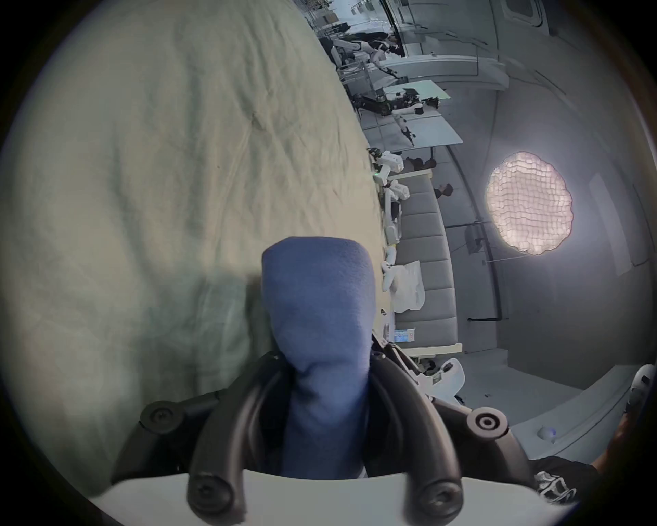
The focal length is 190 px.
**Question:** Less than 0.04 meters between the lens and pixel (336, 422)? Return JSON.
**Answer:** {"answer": false}

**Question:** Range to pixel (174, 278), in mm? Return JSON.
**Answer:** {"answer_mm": 68}

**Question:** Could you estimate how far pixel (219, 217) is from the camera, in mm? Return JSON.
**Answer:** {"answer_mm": 94}

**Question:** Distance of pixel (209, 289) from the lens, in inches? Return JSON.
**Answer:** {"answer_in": 3.4}

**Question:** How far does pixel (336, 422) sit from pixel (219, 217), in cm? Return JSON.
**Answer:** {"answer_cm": 11.6}

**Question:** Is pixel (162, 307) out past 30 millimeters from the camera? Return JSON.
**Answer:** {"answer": true}

